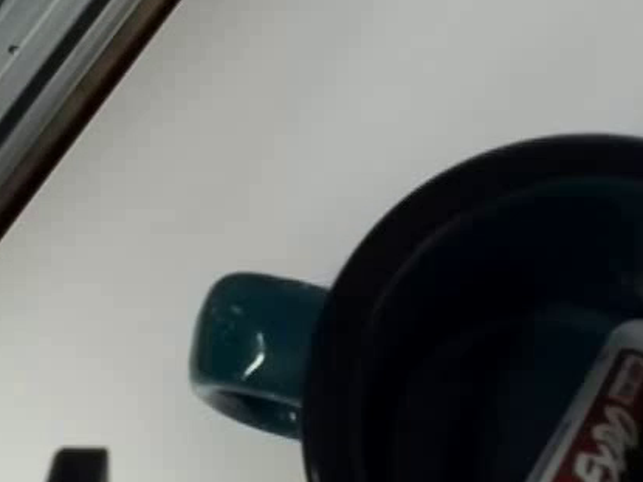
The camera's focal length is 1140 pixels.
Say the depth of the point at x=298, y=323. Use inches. The point at x=298, y=323 sits 9.0 inches from the camera.
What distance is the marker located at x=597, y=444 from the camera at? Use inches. Along the camera's viewing axis, the marker located at x=597, y=444 is 8.6 inches out.
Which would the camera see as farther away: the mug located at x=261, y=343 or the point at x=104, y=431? Measured from the camera, the farther of the mug located at x=261, y=343 and the point at x=104, y=431 is the point at x=104, y=431.
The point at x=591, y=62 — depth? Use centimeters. Relative to the camera, the point at x=591, y=62 sits at a depth of 32.7 centimeters.
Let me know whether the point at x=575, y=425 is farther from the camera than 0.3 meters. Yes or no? No.
